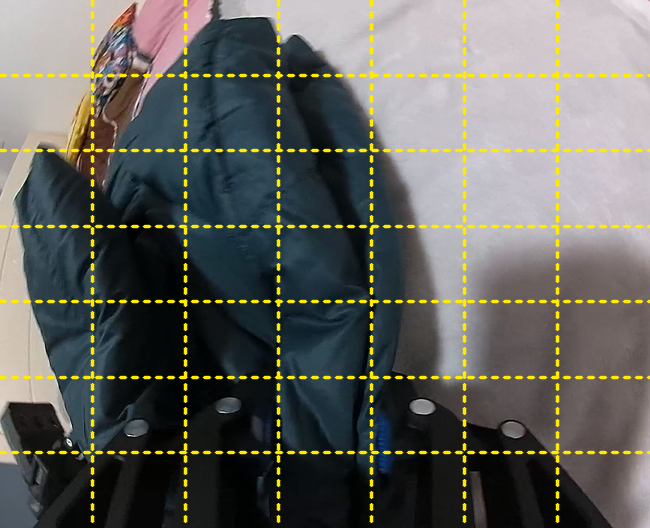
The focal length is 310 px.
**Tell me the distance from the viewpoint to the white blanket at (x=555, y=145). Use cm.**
9.7

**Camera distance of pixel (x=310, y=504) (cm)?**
8.6

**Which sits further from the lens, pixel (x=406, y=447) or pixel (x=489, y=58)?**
pixel (x=489, y=58)

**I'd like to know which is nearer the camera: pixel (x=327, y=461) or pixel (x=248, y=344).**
pixel (x=327, y=461)

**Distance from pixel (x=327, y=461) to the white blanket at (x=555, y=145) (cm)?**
15.5

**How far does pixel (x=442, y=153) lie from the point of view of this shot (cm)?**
13.5

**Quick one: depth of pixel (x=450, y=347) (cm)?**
11.8

